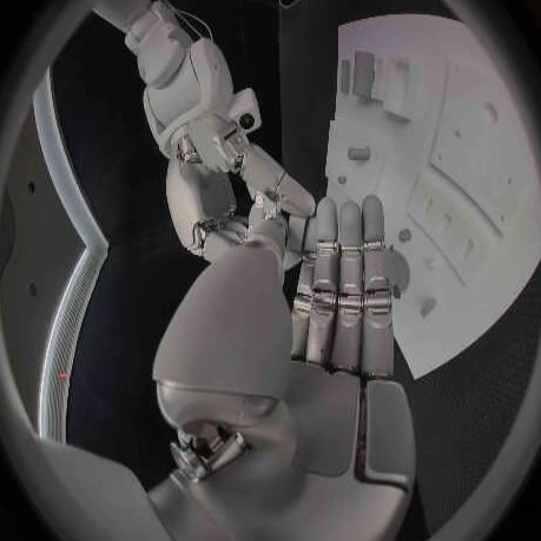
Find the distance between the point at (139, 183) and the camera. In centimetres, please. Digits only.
98.4
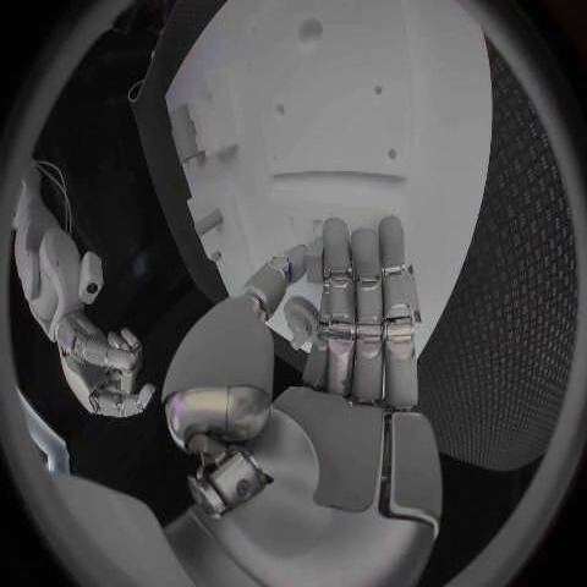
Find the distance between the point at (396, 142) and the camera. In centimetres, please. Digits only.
6.4
